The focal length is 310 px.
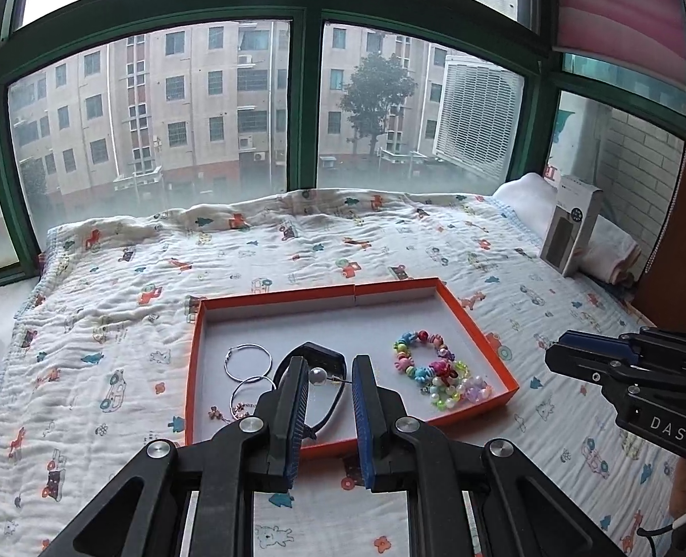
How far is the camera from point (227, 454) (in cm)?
6.4

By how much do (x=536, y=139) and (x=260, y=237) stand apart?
759 millimetres

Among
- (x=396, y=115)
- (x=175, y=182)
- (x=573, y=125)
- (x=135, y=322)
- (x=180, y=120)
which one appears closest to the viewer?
(x=135, y=322)

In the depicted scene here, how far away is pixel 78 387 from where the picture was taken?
0.232 metres

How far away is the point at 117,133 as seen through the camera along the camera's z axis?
0.397 metres

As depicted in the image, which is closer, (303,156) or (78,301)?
(78,301)

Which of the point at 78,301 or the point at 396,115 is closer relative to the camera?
the point at 78,301

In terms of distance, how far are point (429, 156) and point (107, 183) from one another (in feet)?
2.240

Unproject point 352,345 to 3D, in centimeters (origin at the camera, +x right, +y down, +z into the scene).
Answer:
(1.0, 7.3, 33.2)

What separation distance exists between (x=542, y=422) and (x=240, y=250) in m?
0.473

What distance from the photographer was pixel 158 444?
0.205 ft

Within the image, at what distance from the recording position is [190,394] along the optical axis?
9.24 inches

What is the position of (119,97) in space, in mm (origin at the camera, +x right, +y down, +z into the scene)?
(-379, -315, 360)

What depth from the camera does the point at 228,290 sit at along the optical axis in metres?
0.390

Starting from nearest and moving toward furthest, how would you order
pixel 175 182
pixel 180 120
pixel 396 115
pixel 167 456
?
pixel 167 456 → pixel 180 120 → pixel 175 182 → pixel 396 115

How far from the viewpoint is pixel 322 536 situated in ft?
0.551

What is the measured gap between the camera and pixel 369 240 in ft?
1.715

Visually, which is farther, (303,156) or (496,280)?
(303,156)

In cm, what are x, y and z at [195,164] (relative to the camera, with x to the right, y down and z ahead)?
(-26.7, -20.9, 49.3)

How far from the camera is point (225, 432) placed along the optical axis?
0.071 metres

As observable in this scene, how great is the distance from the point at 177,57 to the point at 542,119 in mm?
864

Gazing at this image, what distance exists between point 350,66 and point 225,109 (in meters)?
0.243

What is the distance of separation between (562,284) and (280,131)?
0.588 m
